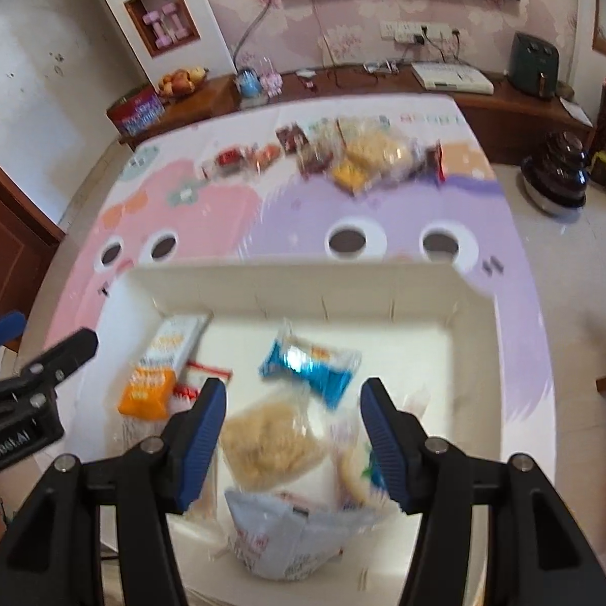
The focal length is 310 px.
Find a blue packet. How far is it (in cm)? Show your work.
Position in the image: (312, 366)
Edge pixels: (271, 346), (350, 384)
Apparent span = sqrt((350 - 271)**2 + (384 - 346)**2) = 88 px
Physical span ~ 7.4 cm
Distance from the camera = focal length * physical span / apparent span = 310 * 7.4 / 88 = 26.1 cm
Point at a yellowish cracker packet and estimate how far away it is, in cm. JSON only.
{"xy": [271, 437], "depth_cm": 21.9}
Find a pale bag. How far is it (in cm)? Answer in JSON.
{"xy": [292, 534], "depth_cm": 15.1}
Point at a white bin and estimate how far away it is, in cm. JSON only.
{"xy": [292, 274], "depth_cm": 23.4}
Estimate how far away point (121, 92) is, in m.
2.068
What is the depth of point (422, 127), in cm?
39.3
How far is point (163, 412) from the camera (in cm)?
22.2
